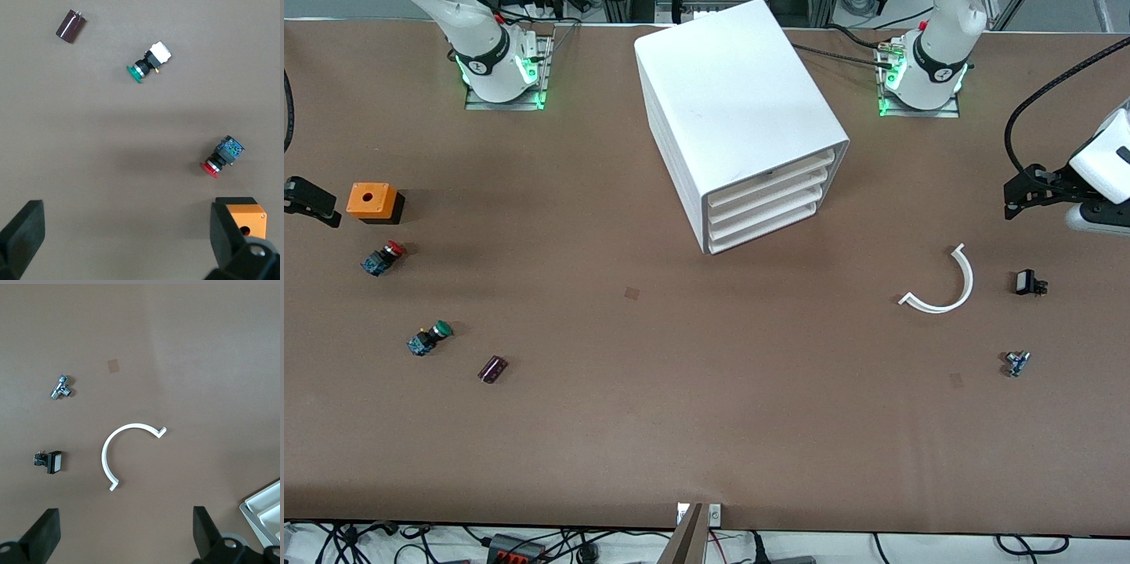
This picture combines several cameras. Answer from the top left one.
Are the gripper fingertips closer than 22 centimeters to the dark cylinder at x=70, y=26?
nope

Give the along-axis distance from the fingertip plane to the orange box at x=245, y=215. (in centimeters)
31 centimeters

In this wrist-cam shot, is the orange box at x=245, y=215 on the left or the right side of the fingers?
right

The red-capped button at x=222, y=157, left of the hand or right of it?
right

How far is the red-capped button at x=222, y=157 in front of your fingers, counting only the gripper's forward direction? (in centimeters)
35 centimeters

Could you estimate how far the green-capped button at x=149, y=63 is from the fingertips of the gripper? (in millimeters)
360 millimeters

